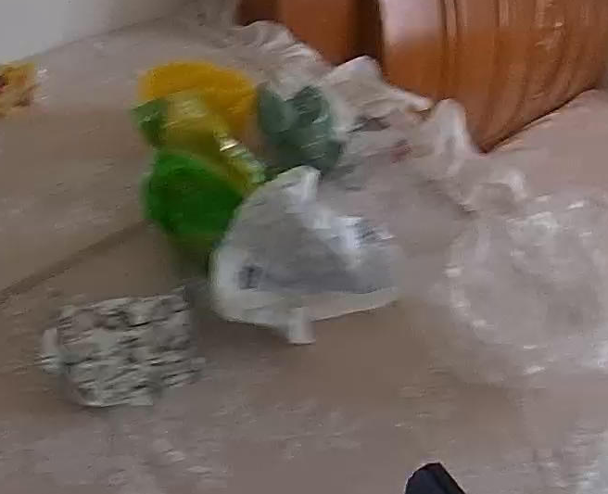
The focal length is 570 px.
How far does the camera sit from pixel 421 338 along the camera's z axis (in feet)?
1.082

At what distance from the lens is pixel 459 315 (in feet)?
1.019

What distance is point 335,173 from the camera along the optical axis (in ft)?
1.376

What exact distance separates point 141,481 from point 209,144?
209 millimetres

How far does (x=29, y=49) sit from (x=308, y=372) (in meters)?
0.439

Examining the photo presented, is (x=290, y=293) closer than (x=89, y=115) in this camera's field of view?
Yes

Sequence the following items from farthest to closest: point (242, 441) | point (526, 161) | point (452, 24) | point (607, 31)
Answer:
point (607, 31), point (526, 161), point (452, 24), point (242, 441)

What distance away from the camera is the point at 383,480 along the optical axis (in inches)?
10.27

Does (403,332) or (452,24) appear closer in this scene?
(403,332)

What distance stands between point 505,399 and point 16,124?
40.7cm

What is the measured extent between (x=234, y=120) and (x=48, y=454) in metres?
0.261

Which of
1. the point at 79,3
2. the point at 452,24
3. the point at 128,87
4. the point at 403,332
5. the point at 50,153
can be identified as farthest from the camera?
the point at 452,24

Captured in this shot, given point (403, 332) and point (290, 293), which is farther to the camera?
point (403, 332)

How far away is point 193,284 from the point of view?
32.4cm

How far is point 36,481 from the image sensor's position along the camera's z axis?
0.222m

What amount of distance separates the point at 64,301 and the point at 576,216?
337mm

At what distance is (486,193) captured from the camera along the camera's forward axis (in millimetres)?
442

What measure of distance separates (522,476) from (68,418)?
24.0 cm

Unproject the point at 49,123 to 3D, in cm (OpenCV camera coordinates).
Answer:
(-19.8, -10.4, 41.9)

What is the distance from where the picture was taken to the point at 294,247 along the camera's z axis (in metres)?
0.279

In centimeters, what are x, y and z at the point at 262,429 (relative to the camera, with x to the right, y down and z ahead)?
(-1.8, 8.8, 26.8)

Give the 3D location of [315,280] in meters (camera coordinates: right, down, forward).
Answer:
(0.006, 0.016, 0.274)

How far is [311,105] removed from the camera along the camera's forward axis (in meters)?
0.405
